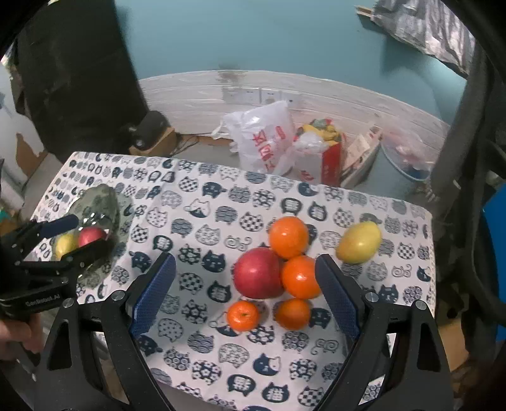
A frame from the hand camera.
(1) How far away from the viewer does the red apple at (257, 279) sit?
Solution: Approximately 9.3 inches
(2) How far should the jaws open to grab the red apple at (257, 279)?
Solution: Approximately 2.5 inches
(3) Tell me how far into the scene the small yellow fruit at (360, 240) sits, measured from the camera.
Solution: Approximately 9.8 inches
